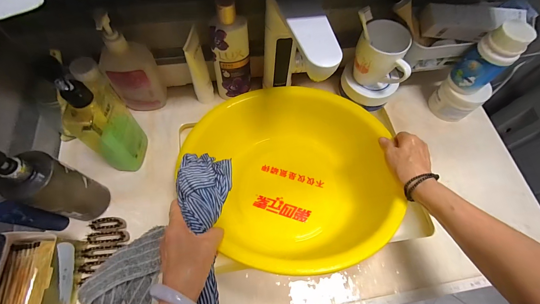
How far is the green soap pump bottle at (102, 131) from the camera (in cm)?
41.5
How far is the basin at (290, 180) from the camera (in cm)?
48.1
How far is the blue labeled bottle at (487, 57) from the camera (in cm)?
45.6
